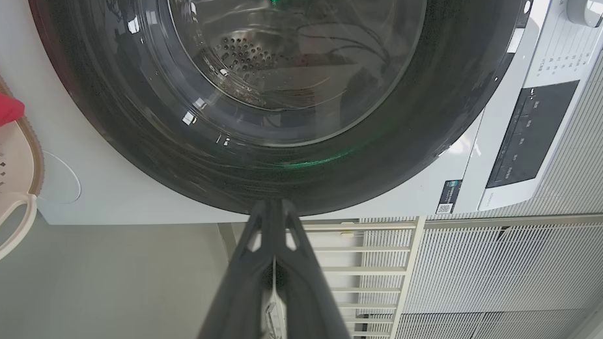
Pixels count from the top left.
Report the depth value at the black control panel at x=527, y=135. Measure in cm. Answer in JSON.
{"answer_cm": 42}

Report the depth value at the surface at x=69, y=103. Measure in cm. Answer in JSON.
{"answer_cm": 37}

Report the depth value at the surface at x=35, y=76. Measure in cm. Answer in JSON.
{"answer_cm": 35}

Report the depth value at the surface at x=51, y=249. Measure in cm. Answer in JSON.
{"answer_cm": 55}

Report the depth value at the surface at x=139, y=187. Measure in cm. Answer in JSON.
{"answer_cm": 46}

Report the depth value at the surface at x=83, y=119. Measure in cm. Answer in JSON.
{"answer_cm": 39}

